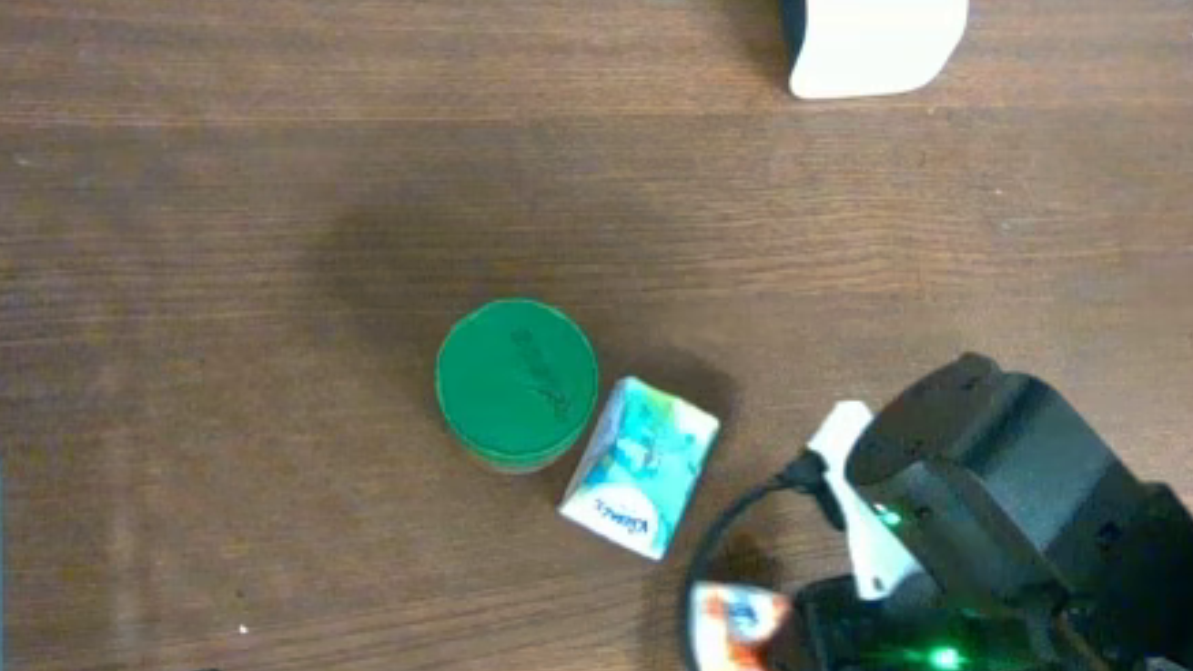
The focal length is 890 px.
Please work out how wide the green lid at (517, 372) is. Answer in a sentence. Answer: The width of the green lid at (517, 372) is 6.3 cm.
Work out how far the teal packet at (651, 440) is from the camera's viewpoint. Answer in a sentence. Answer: The distance from the camera to the teal packet at (651, 440) is 42.1 cm.
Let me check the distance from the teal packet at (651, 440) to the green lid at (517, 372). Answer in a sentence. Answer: The distance of the teal packet at (651, 440) from the green lid at (517, 372) is about 8.4 cm.
